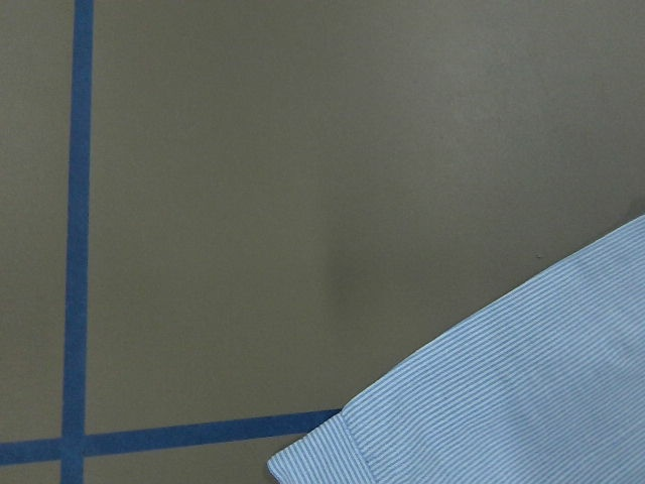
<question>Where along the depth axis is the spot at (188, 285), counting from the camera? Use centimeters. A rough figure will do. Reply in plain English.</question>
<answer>Depth: 24 cm.</answer>
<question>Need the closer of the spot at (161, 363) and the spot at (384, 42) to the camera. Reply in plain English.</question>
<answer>the spot at (161, 363)</answer>
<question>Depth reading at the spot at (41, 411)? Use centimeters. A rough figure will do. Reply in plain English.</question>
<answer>22 cm or so.</answer>
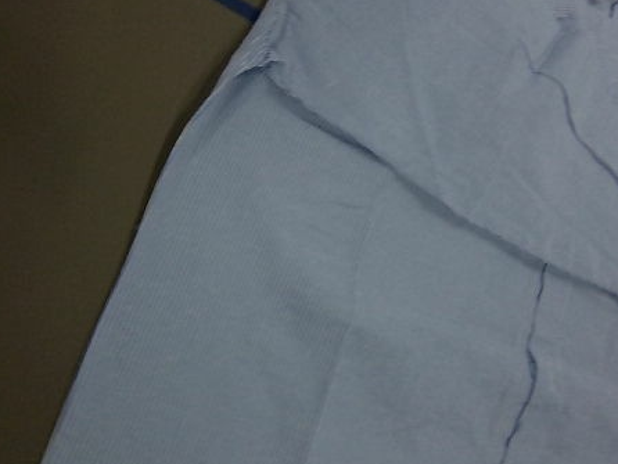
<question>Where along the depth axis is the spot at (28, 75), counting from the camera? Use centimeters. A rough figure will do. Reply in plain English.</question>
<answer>Depth: 32 cm.</answer>
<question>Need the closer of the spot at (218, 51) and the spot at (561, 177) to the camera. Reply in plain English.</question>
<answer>the spot at (218, 51)</answer>
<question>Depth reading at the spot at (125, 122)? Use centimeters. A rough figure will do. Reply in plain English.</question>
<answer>34 cm or so.</answer>
